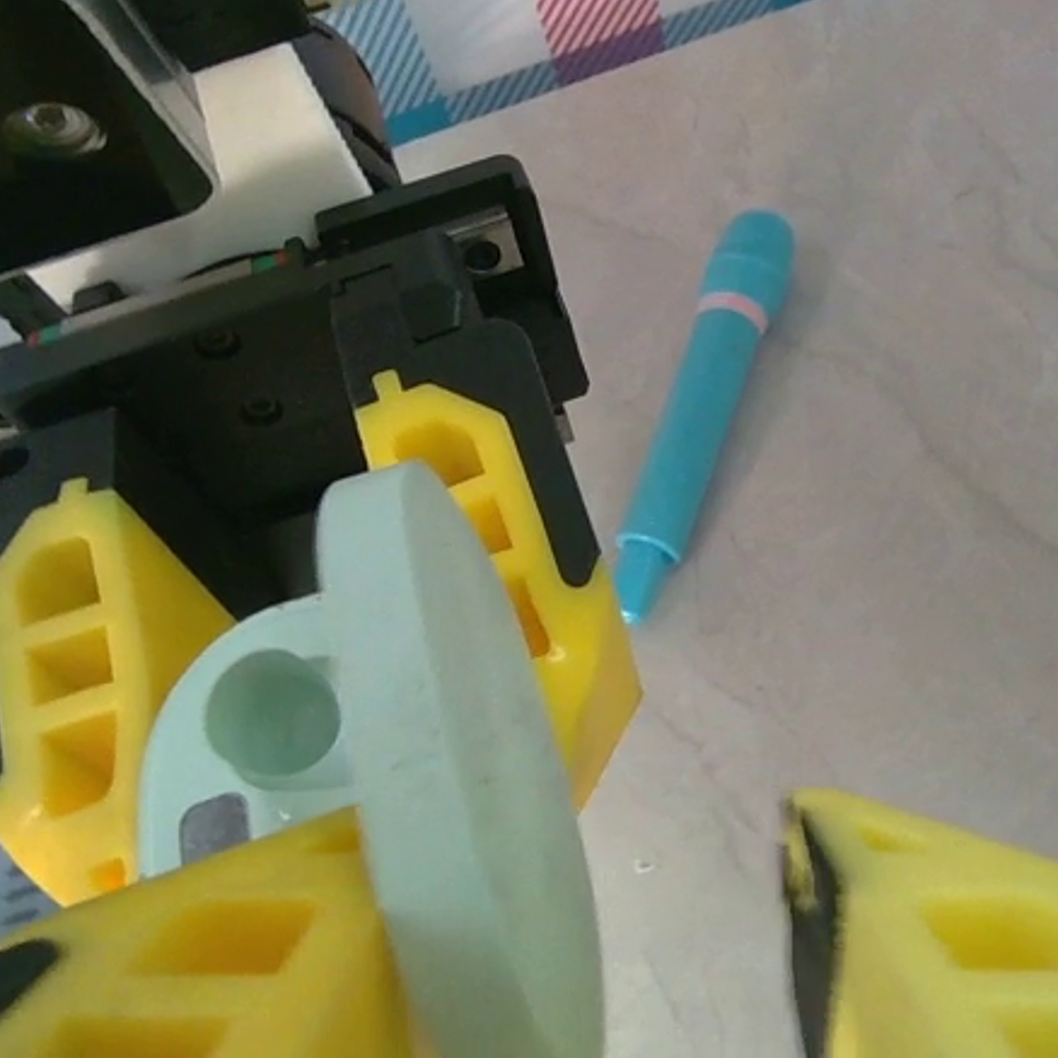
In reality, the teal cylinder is 3.3 cm wide.
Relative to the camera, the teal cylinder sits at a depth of 46.1 cm.
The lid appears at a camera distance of 7.1 cm.
